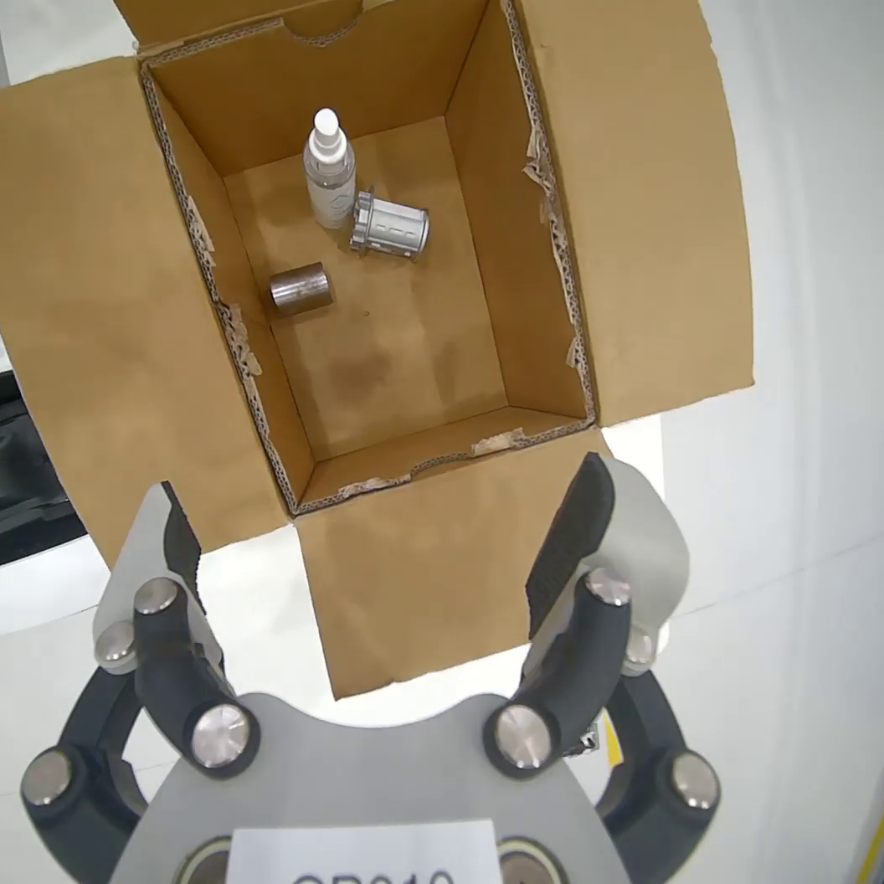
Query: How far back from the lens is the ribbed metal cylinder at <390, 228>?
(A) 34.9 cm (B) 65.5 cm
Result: (A) 34.9 cm
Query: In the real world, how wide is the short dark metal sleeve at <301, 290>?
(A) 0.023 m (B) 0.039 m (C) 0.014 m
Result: (B) 0.039 m
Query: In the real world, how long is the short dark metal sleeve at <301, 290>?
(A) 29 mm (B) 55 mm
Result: (B) 55 mm
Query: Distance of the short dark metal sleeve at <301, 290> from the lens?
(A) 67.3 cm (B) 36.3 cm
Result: (B) 36.3 cm
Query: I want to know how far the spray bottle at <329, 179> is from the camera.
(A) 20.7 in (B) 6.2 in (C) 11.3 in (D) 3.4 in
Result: (C) 11.3 in
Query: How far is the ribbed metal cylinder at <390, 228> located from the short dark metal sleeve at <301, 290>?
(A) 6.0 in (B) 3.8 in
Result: (B) 3.8 in
